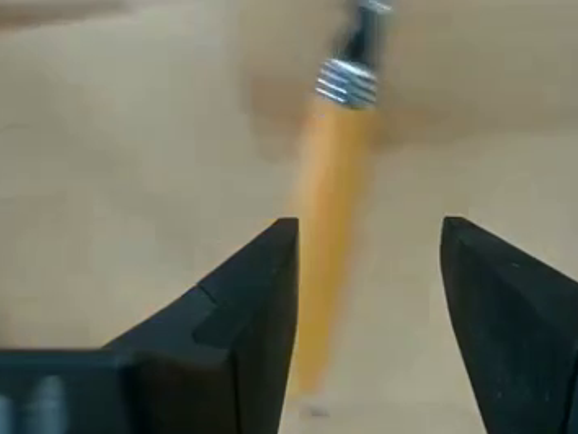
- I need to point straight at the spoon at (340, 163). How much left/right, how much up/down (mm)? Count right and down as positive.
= -7, -5
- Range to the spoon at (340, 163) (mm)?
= 139
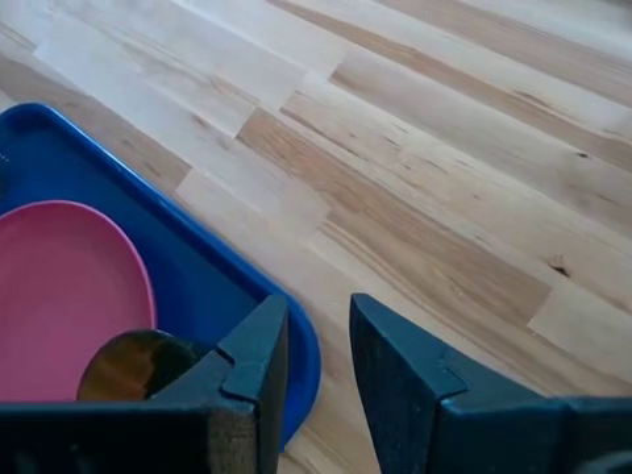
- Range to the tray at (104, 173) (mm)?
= 438
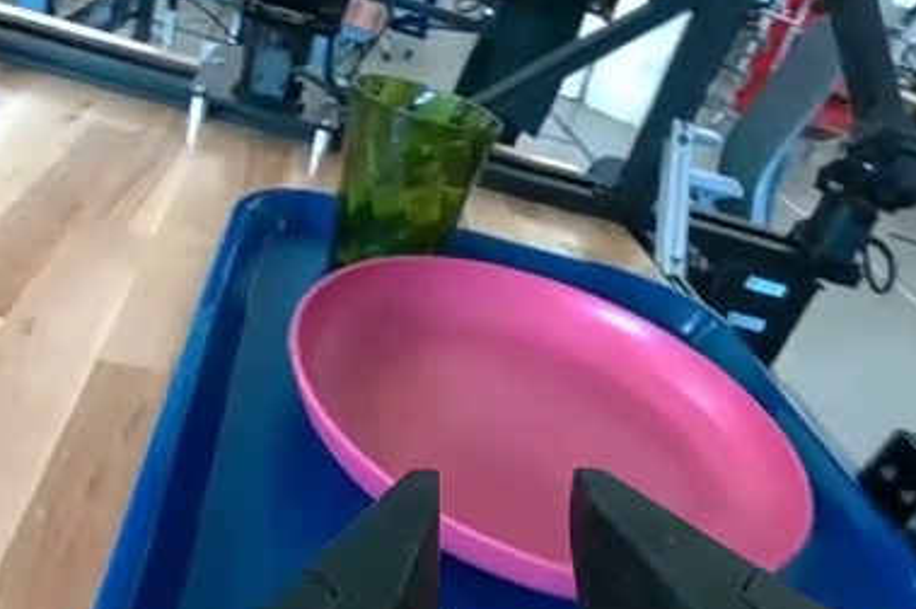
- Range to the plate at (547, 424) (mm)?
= 411
